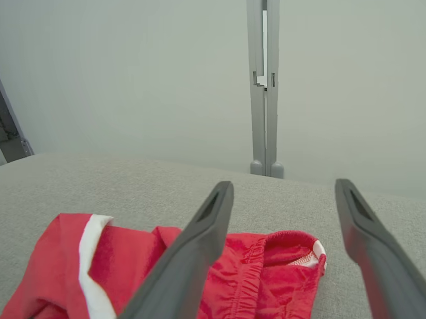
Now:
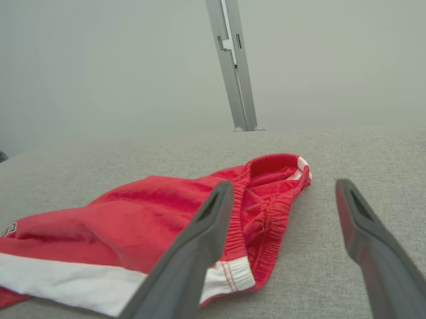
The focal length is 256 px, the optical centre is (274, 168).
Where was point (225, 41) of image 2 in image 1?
[260, 77]
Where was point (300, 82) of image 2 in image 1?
[326, 128]
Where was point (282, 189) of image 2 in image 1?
[293, 278]
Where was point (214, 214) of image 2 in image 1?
on the gripper
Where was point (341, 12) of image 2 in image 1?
[381, 68]
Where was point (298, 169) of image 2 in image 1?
[312, 252]
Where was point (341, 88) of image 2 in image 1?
[369, 141]
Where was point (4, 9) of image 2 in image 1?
[55, 8]
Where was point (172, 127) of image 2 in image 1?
[191, 148]
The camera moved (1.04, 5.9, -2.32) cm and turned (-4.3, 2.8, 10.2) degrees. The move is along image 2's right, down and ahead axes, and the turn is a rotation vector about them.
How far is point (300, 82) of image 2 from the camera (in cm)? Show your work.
In image 1: (326, 128)
Lens distortion: small
Corrected for the turn = (326, 128) rotated by (4.3, -2.8, -10.2) degrees = (304, 101)
Shift in y = 101 - 82 = 19 px
Pixels from centre = 101 - 168 = -67 px
Depth = (focal length × move down - pixels from centre × move ahead) / shift = (256 × 5.9 - (-67) × (-2.32)) / 19 = (1510.4 - 155.44) / 19 = 1354.96 / 19 = 71.3 cm
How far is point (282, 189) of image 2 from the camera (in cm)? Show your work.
In image 1: (293, 278)
Lens distortion: small
Corrected for the turn = (293, 278) rotated by (4.3, -2.8, -10.2) degrees = (297, 252)
Shift in y = 252 - 189 = 63 px
Pixels from centre = 252 - 168 = 84 px
Depth = (focal length × move down - pixels from centre × move ahead) / shift = (256 × 5.9 - 84 × (-2.32)) / 63 = (1510.4 - (-194.88)) / 63 = 1705.28 / 63 = 27.1 cm
